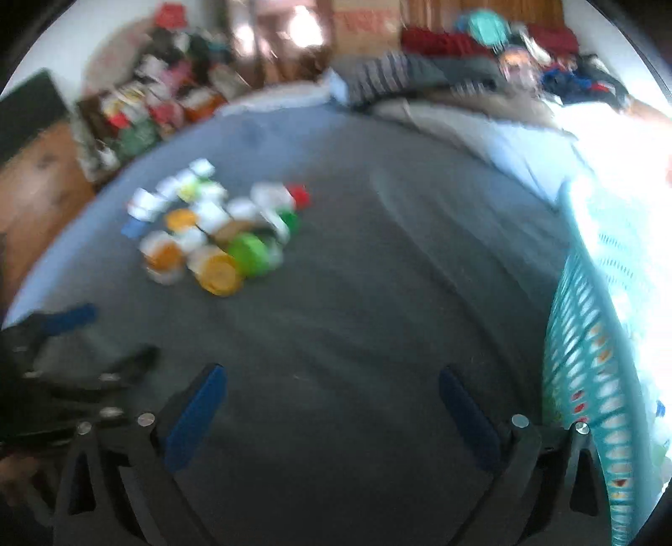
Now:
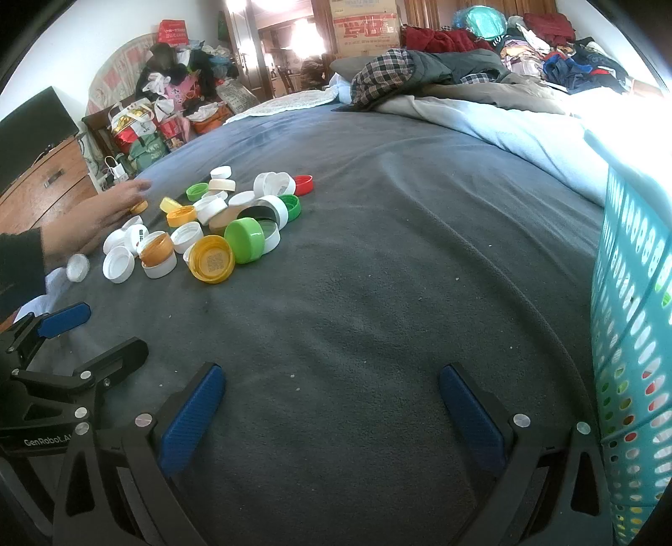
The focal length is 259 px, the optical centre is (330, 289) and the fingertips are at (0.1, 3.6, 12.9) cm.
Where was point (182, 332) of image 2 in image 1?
[194, 338]
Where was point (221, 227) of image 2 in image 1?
[223, 240]
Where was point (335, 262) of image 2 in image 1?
[331, 279]
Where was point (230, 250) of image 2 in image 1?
[236, 267]
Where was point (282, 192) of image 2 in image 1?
[281, 207]
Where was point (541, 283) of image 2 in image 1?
[507, 310]
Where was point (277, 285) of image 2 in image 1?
[279, 299]
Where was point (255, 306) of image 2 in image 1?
[260, 318]
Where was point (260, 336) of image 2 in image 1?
[264, 344]
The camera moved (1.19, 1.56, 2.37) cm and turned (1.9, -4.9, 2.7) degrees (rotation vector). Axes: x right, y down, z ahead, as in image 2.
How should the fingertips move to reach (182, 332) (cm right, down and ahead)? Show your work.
Same point in image 1: (194, 338)
Lens distortion: large, but it has little effect on this depth
Without the rotation = (194, 338) rotated by (-1.9, 4.9, -2.7) degrees = (223, 350)
Disparity in x = 223 − 182 = 41 px
Pixels from centre = 223 − 330 = -107 px
Depth = (focal length × move right − pixels from centre × move ahead) / disparity = (259 × 1.19 − (-107) × 2.37) / 41 = (308.21 − (-253.59)) / 41 = 561.8 / 41 = 13.7 cm
Right of the camera ≈ -9.0 cm
Down from the camera ≈ 2.6 cm
From the fingertips = (right, down, depth) − fingertips = (-9.0, 2.6, 13.7) − (0.1, 3.6, 12.9) = (-9.1, -1.0, 0.8) cm
Between the fingers? no
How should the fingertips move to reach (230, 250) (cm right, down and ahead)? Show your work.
Same point in image 1: (236, 267)
Lens distortion: small
Without the rotation = (236, 267) rotated by (-1.9, 4.9, -2.7) degrees = (260, 280)
Disparity in x = 260 − 230 = 30 px
Pixels from centre = 260 − 330 = -70 px
Depth = (focal length × move right − pixels from centre × move ahead) / disparity = (259 × 1.19 − (-70) × 2.37) / 30 = (308.21 − (-165.9)) / 30 = 474.11 / 30 = 15.8 cm
Right of the camera ≈ -6.5 cm
Down from the camera ≈ -2.5 cm
From the fingertips = (right, down, depth) − fingertips = (-6.5, -2.5, 15.8) − (0.1, 3.6, 12.9) = (-6.6, -6.1, 2.9) cm
Between the fingers? no
